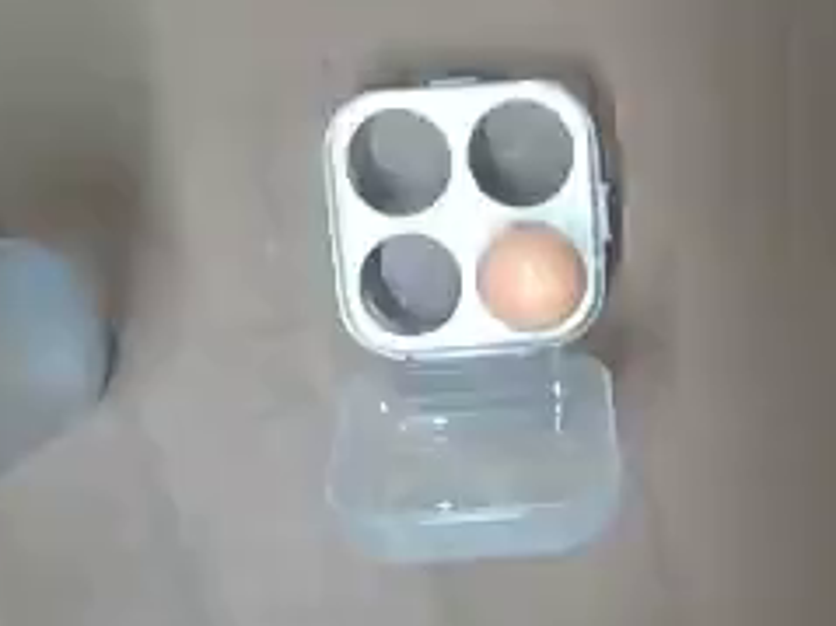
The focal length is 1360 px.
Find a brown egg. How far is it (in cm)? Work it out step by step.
Position in the image: (526, 274)
Edges: (508, 231), (555, 325)
Span in the image = √((555 - 508)² + (325 - 231)²) = 105 px
Actual span ≈ 3.9 cm
Depth = focal length · actual span / span in the image = 1360 · 3.9 / 105 = 50.5 cm
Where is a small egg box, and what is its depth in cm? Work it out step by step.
Position in the image: (435, 169)
Edges: (330, 230), (605, 205)
Span in the image = √((605 - 330)² + (230 - 205)²) = 276 px
Actual span ≈ 10.6 cm
Depth = focal length · actual span / span in the image = 1360 · 10.6 / 276 = 52.2 cm
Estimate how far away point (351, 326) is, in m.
0.531
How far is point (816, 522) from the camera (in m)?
0.584
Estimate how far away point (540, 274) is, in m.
0.506
